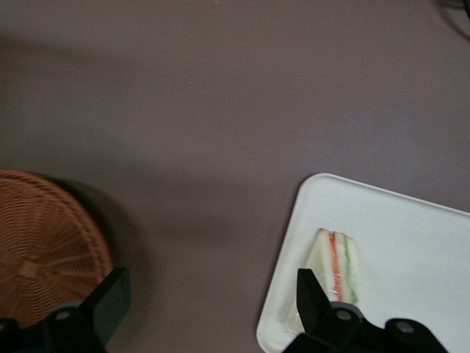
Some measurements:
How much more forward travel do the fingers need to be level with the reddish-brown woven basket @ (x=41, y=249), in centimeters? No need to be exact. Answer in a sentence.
The approach depth from the fingertips to the reddish-brown woven basket @ (x=41, y=249) is about 24 cm.

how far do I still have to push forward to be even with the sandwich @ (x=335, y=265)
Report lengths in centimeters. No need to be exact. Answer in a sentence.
In the gripper's forward direction, the gap from the tips to the sandwich @ (x=335, y=265) measures 20 cm.

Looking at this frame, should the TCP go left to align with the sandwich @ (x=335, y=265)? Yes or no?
No.

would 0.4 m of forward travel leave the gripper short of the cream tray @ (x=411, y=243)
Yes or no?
No.

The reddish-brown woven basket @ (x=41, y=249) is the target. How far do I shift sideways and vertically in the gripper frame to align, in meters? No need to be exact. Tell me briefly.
Shift 0.27 m left and 0.09 m down.

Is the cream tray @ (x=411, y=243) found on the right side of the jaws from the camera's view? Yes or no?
Yes.

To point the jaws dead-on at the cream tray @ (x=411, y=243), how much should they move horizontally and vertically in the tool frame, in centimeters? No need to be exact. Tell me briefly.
It's 24 cm right and 6 cm down.

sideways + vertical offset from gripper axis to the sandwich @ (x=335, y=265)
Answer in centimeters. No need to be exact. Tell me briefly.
You'd move 14 cm right and 10 cm down.

